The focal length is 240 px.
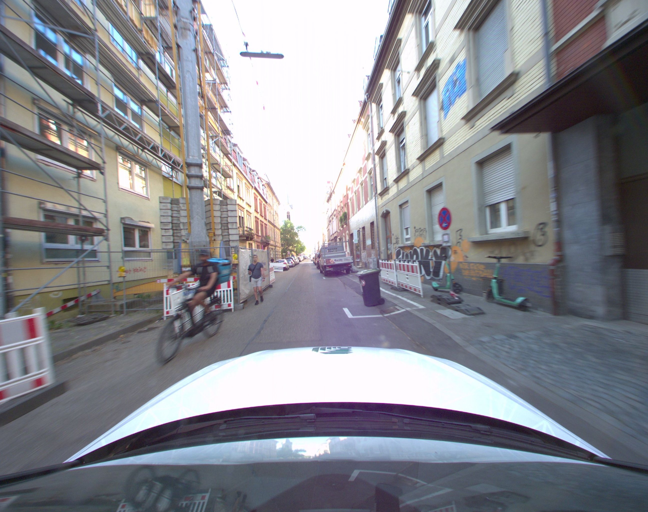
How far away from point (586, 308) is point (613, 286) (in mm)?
522

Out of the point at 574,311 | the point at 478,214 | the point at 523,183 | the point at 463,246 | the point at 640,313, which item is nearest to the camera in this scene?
the point at 640,313

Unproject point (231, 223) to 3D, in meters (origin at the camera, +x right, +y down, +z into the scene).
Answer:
(-4.68, -1.48, 11.73)

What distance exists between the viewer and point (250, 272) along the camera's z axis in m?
8.33

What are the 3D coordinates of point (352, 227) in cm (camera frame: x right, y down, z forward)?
(259, -292, 2620)

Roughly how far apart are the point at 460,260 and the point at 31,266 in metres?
11.8

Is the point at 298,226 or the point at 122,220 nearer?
the point at 122,220

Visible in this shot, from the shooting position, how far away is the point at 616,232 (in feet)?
13.2

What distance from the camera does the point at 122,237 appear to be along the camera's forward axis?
30.7 ft

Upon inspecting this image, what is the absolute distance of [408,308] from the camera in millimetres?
6209

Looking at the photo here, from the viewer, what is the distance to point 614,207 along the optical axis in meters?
4.08

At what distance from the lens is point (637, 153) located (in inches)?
154

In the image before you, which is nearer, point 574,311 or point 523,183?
point 574,311

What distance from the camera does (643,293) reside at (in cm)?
381

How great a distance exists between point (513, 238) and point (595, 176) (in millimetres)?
1858

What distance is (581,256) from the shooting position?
14.1 ft

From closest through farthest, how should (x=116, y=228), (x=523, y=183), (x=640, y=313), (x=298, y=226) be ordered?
(x=640, y=313) < (x=523, y=183) < (x=116, y=228) < (x=298, y=226)

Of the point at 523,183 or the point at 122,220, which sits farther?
the point at 122,220

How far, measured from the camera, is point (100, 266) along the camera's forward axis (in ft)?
27.2

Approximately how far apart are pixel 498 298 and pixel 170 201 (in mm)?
12554

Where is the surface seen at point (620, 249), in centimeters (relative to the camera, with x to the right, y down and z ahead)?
(483, -8, 401)

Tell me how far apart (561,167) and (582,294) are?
2326mm

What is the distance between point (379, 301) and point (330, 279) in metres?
7.90
